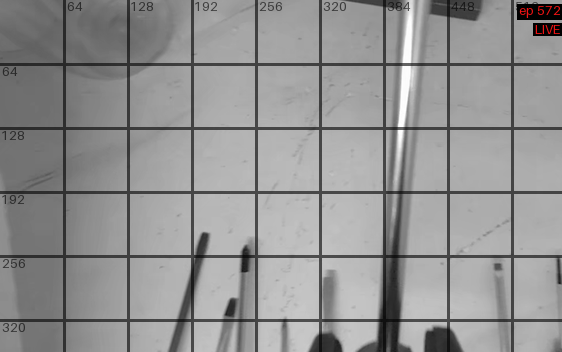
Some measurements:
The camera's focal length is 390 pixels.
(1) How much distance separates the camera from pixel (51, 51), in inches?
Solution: 11.2
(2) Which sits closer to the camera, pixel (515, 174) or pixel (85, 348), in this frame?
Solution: pixel (515, 174)
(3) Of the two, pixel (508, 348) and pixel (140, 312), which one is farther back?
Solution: pixel (140, 312)
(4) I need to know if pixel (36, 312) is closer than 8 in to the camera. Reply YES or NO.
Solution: NO
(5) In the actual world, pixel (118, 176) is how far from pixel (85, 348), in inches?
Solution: 4.1
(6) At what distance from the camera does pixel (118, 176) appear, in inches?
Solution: 12.4
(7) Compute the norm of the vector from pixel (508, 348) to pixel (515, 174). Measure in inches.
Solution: 4.0
